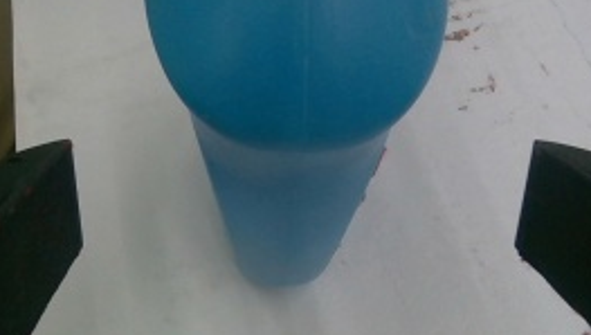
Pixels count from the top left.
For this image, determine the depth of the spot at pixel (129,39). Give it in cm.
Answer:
25.9 cm.
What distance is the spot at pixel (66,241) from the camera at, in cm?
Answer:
8.4 cm.
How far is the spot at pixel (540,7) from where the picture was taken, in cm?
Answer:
28.0 cm.
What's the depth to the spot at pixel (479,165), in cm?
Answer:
24.4 cm.
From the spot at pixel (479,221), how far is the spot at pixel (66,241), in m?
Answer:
0.195 m.
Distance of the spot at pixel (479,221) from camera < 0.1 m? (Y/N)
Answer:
N.
